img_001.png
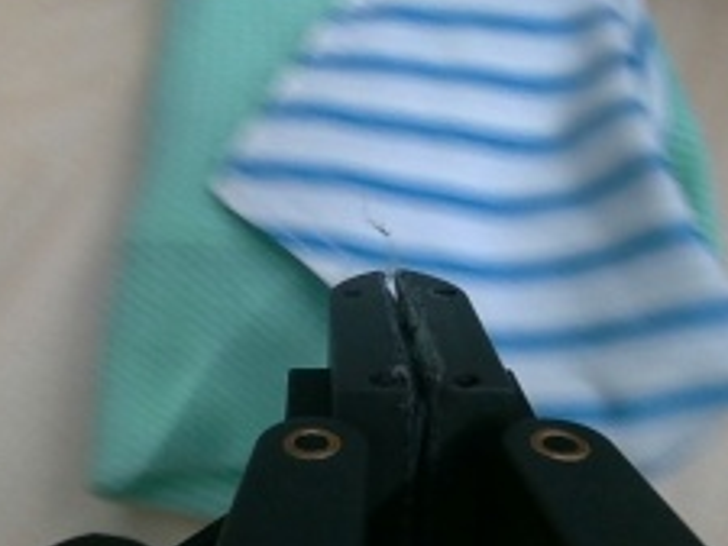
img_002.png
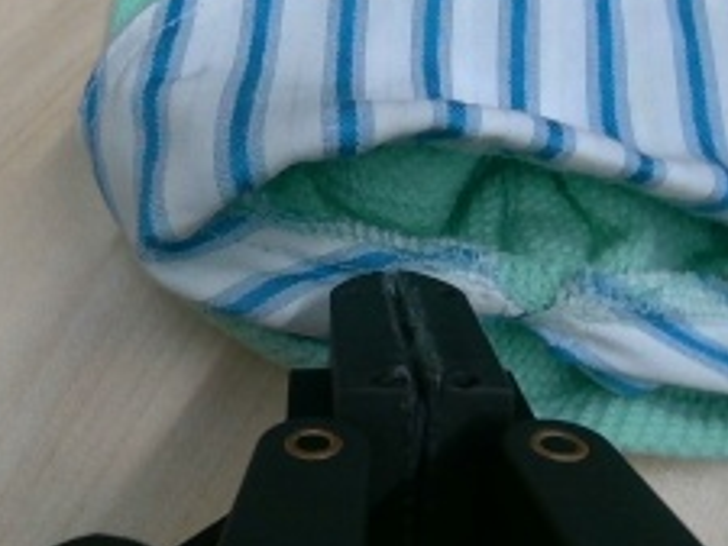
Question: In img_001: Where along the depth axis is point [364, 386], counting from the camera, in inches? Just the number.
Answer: 3.1

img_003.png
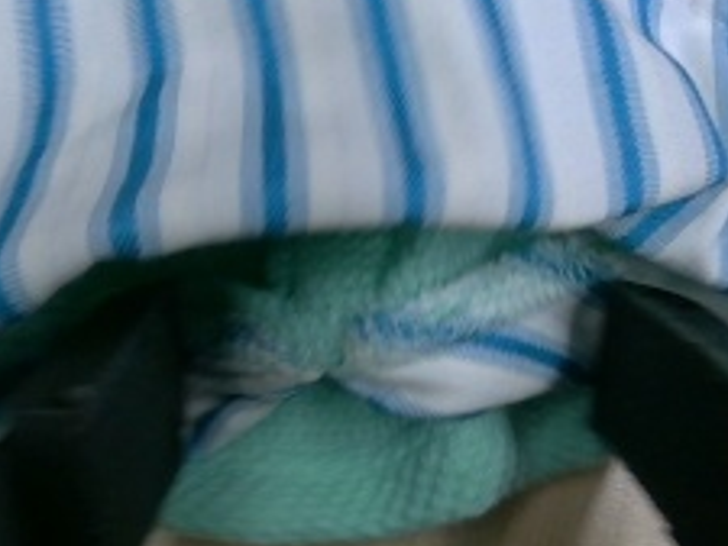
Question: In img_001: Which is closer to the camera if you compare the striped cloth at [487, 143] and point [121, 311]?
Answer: point [121, 311]

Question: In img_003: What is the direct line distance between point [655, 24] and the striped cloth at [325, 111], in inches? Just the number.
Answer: 1.5

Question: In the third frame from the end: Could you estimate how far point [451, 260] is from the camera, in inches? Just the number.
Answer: 6.1

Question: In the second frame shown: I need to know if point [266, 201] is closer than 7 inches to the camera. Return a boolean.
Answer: True

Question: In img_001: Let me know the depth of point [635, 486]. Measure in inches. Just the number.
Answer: 2.6

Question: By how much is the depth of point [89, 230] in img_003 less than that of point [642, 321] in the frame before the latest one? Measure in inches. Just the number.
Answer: 1.3

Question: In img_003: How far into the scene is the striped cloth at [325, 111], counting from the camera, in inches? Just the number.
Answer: 2.8

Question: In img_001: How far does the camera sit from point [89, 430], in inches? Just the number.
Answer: 5.2

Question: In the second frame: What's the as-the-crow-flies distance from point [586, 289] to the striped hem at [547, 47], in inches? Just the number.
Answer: 1.5

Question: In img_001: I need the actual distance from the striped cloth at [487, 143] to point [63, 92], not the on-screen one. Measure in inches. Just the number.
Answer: 4.0

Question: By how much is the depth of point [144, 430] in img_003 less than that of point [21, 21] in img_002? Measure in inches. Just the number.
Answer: 2.5

